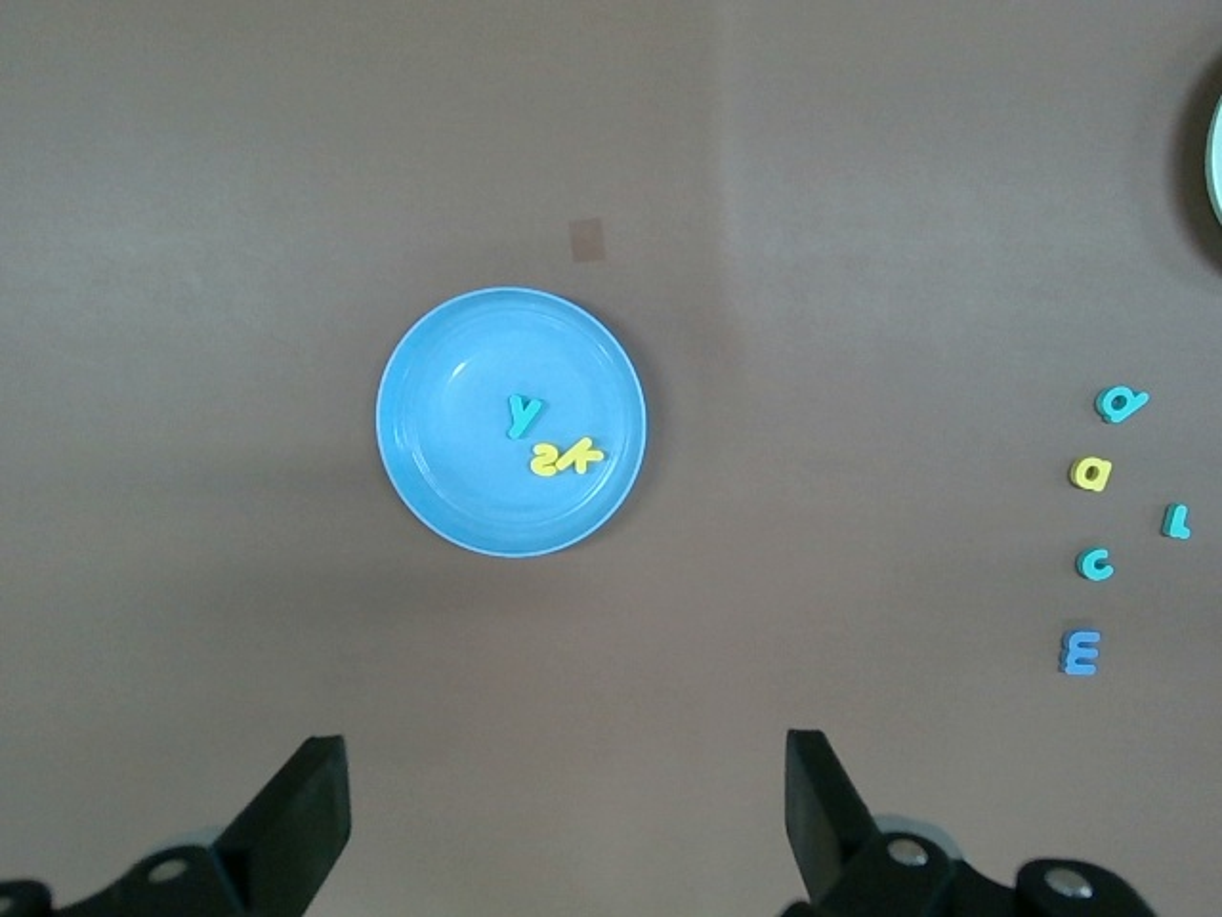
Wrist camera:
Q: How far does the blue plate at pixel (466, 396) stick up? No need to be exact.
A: 2 centimetres
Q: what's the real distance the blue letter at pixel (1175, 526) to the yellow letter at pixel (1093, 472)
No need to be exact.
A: 8 centimetres
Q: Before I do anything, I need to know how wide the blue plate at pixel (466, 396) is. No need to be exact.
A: 20 centimetres
